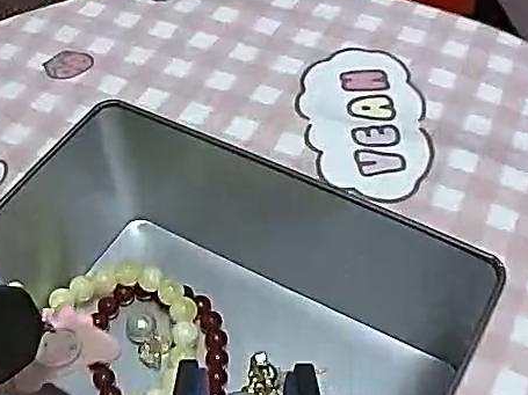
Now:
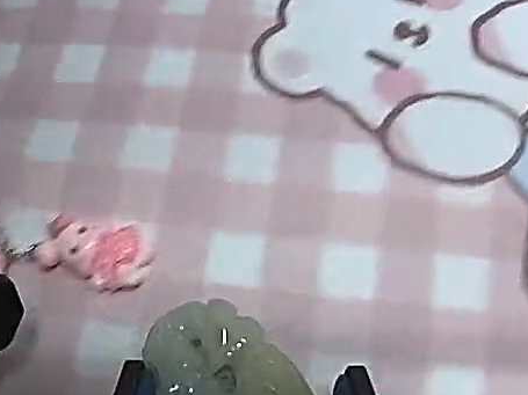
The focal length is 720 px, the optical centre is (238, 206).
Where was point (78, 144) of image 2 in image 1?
out of view
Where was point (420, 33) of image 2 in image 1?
out of view
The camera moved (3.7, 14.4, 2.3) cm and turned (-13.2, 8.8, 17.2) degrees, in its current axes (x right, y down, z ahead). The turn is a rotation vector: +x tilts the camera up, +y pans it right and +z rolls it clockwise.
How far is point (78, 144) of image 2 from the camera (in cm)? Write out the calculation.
In image 1: out of view, so can't triangulate
Depth by eye ~ 16.9 cm
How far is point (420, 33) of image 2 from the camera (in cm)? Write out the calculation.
In image 1: out of view, so can't triangulate
Depth by eye ~ 17.5 cm
